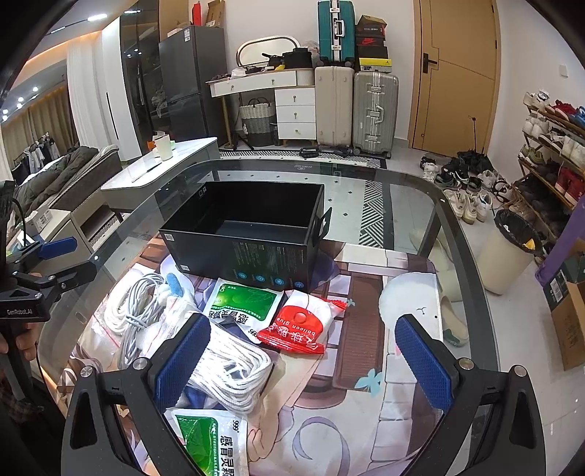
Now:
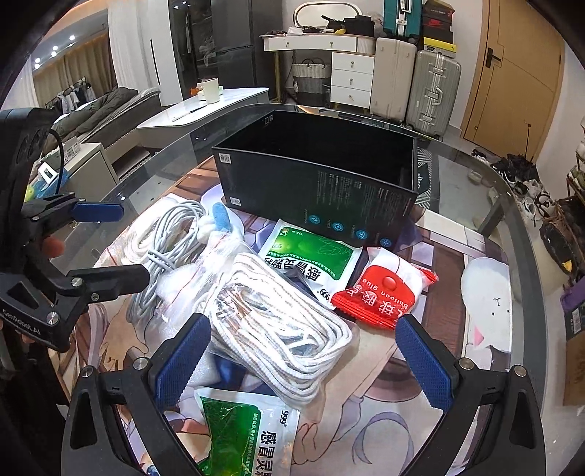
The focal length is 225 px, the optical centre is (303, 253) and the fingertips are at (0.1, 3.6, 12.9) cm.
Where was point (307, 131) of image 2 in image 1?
[235, 197]
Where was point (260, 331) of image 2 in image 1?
[205, 364]
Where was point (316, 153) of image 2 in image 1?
[246, 213]
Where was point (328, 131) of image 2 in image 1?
[251, 195]
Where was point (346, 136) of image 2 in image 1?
[266, 197]
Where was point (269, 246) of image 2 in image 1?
[212, 301]
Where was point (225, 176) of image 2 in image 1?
[172, 250]
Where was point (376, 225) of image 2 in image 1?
[286, 273]
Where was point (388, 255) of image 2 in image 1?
[299, 295]
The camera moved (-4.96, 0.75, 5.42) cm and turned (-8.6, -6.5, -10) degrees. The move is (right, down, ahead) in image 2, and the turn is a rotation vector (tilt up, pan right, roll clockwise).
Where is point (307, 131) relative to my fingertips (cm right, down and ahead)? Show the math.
In image 1: (235, 197)
Lens distortion: too large to triangulate
Depth by eye ≈ 24.6 cm
Right of the camera ≈ 0.5 cm
Down from the camera ≈ -15.0 cm
From the fingertips = (right, down, depth) − fingertips = (0.5, -15.0, 24.6) − (0.1, 3.6, 12.9) = (0.4, -18.6, 11.7) cm
Between the fingers? no
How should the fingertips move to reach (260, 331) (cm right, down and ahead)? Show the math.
In image 1: (205, 364)
Lens distortion: too large to triangulate
Depth by eye ≈ 12.2 cm
Right of the camera ≈ -2.5 cm
Down from the camera ≈ 4.5 cm
From the fingertips = (right, down, depth) − fingertips = (-2.5, 4.5, 12.2) − (0.1, 3.6, 12.9) = (-2.6, 0.9, -0.7) cm
Between the fingers? maybe
